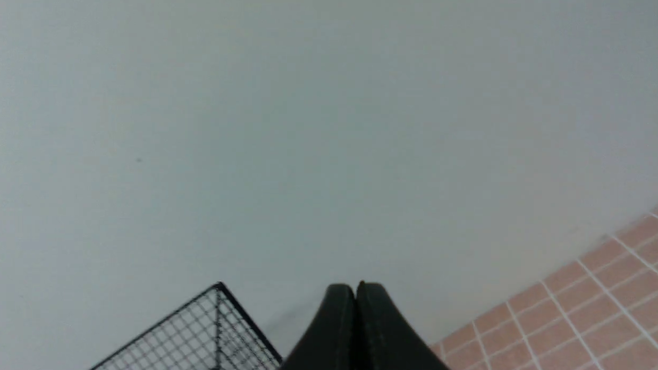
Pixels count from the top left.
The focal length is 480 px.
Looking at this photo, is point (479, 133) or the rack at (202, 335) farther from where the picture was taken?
the rack at (202, 335)
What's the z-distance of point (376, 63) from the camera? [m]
0.514 m
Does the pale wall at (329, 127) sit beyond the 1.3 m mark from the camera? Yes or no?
no
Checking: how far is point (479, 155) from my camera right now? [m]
0.539 m
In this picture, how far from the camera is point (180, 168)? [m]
0.542 m
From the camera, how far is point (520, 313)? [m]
0.553 m
